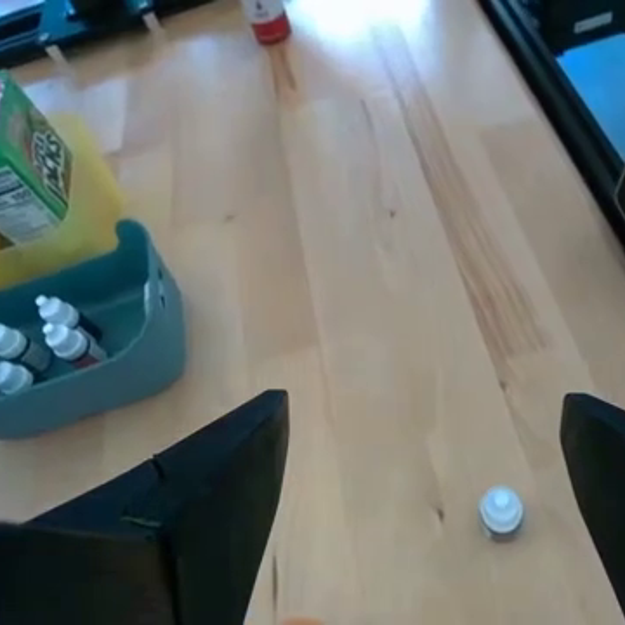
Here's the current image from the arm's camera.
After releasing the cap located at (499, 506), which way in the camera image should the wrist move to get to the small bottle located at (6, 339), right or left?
left
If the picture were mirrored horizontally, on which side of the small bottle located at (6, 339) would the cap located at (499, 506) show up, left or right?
left
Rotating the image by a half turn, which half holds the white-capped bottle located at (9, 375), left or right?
right
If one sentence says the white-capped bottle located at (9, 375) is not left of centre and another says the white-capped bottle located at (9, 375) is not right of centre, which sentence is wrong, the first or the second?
the first
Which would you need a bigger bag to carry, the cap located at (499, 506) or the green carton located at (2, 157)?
the green carton
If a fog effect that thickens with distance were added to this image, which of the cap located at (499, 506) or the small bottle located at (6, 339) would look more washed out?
the small bottle
